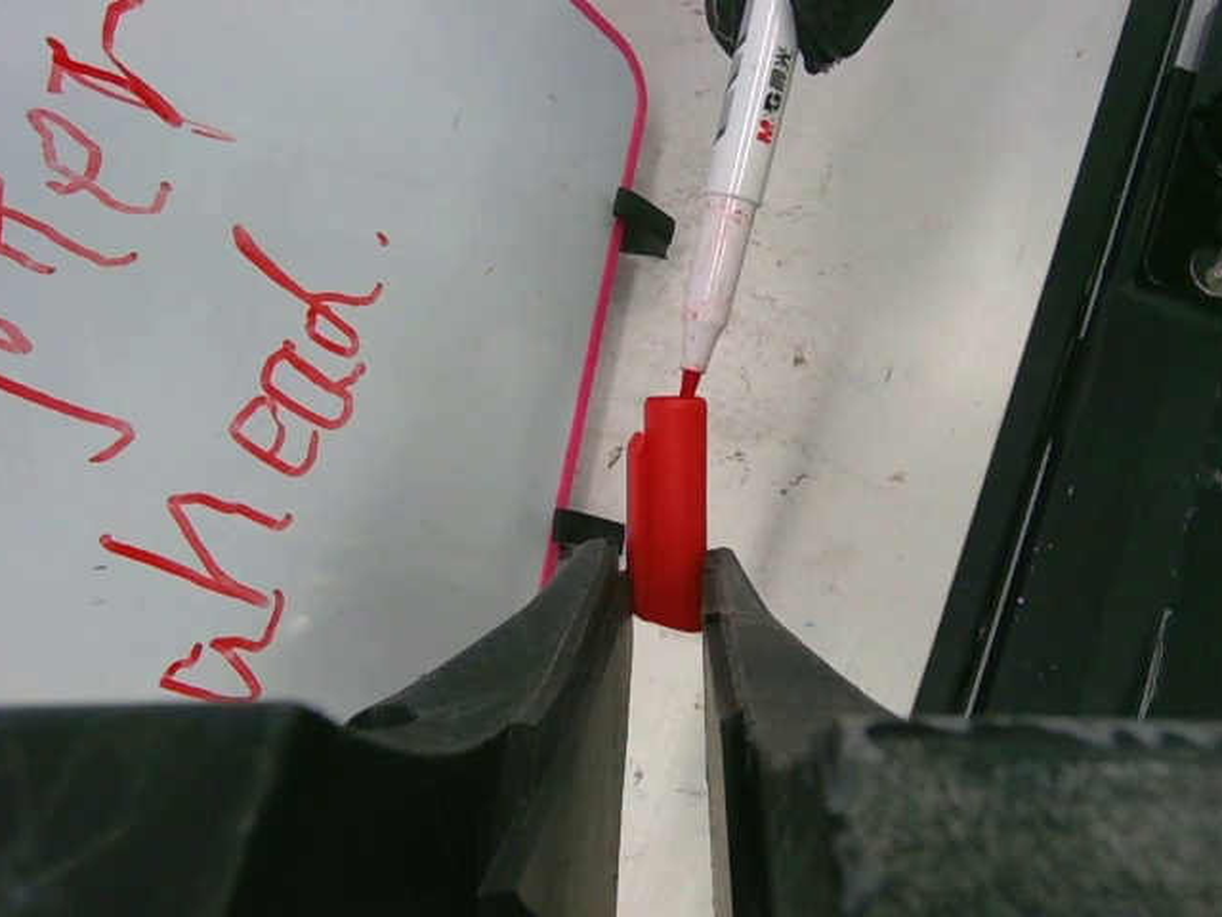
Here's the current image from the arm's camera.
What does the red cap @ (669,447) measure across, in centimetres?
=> Around 1.3 centimetres
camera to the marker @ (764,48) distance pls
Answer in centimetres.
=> Around 12.6 centimetres
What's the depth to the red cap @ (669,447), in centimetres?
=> Around 13.5 centimetres
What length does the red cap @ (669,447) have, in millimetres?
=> Around 37 millimetres
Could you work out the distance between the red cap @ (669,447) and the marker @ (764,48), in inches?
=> Around 2.5 inches
